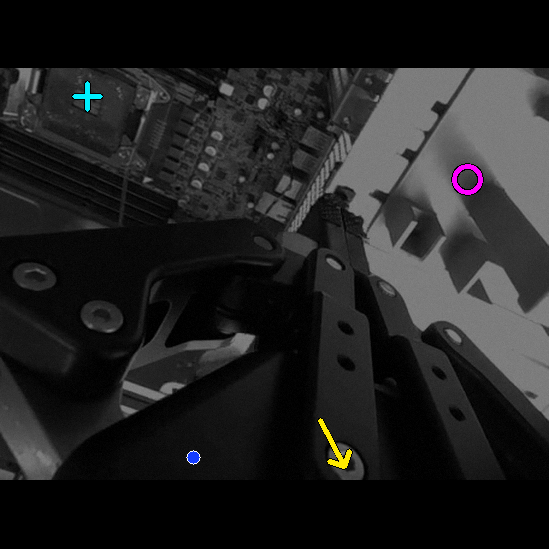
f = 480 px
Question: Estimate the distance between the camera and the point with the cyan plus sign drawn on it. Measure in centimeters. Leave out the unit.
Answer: 33.3

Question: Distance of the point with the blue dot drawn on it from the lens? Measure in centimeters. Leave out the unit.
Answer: 6.3

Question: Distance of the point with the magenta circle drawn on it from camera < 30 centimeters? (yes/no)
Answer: No.

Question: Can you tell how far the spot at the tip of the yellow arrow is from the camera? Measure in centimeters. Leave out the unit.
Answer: 6.5

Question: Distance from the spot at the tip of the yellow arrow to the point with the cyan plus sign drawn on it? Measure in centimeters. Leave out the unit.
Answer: 33.8

